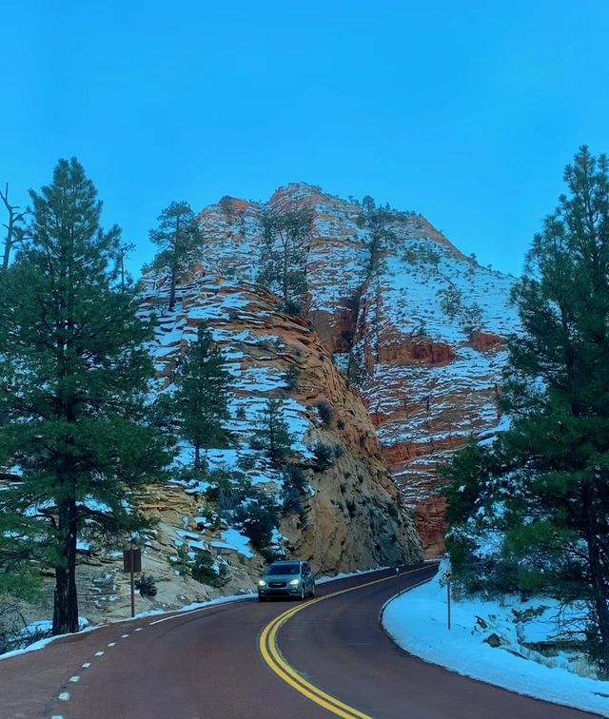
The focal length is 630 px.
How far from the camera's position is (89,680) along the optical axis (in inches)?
371

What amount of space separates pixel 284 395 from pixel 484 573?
27.9 m

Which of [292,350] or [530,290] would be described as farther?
[292,350]

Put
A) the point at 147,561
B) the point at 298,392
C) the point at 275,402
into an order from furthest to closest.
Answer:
the point at 298,392, the point at 275,402, the point at 147,561

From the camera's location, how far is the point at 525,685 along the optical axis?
8.70m

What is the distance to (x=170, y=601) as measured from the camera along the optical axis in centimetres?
2214

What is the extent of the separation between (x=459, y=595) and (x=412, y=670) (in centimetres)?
1256

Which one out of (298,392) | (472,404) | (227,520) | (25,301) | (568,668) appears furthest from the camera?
(472,404)

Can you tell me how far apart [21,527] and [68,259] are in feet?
23.9

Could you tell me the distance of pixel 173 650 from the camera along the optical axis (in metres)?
12.3

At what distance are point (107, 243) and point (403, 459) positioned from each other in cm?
5754

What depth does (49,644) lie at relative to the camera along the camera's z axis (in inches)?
540

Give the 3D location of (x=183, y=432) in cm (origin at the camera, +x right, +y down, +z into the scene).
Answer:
(-641, 384, 3322)

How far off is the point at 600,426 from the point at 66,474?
505 inches

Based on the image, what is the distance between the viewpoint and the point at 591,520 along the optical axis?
13.8 meters

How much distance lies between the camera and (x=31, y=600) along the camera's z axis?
45.6 feet

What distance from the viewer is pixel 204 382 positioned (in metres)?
35.5

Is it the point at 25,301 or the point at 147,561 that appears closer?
the point at 25,301

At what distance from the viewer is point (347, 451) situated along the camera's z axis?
49.1 meters

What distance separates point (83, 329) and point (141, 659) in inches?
360

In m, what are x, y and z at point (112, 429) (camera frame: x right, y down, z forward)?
(-4.79, 1.75, 15.70)

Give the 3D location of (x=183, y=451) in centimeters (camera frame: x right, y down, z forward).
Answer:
(-759, 574, 3934)

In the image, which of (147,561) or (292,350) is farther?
(292,350)
